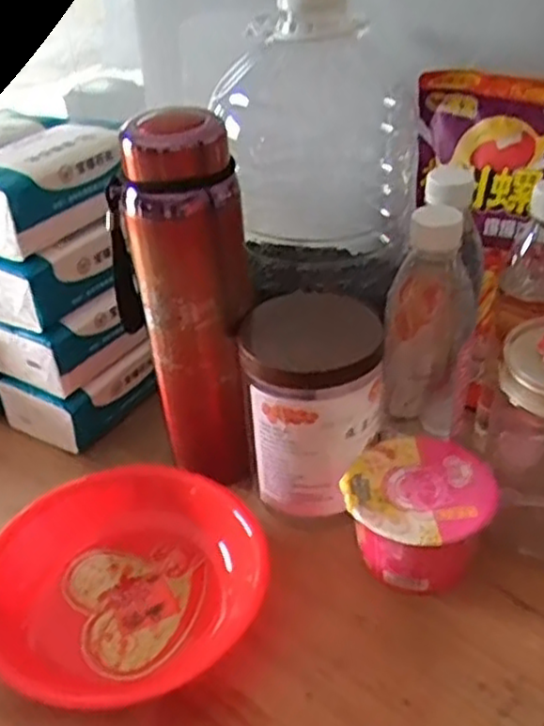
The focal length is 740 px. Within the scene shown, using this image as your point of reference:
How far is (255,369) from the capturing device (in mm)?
486

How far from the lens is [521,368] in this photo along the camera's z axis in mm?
451

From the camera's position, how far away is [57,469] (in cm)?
61.3

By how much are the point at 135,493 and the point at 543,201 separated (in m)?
0.338

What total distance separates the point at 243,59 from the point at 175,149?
16.5 centimetres

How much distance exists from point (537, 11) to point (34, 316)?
48.0 centimetres

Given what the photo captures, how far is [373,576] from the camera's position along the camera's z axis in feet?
1.657

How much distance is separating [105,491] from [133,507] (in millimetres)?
24

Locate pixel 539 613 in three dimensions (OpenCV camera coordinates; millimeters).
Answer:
(177, 166, 480)

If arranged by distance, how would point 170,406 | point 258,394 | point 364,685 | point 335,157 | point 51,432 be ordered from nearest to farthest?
1. point 364,685
2. point 258,394
3. point 170,406
4. point 51,432
5. point 335,157

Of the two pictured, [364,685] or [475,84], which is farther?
[475,84]

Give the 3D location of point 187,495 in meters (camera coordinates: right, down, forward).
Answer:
(-0.062, 0.098, 0.541)

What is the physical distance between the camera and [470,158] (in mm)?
577

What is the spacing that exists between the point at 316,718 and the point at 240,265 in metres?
0.295

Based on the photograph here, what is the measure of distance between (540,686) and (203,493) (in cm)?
25.6

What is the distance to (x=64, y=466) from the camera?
0.620 metres

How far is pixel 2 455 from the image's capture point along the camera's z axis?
0.632 metres

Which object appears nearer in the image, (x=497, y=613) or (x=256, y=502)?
(x=497, y=613)

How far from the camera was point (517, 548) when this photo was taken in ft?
1.710

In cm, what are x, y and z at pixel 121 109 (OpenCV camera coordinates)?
(-19.9, -33.4, 99.2)

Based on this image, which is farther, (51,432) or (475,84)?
(51,432)

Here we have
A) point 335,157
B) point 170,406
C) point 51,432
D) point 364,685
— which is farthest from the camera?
point 335,157

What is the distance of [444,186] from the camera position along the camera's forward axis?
1.652ft
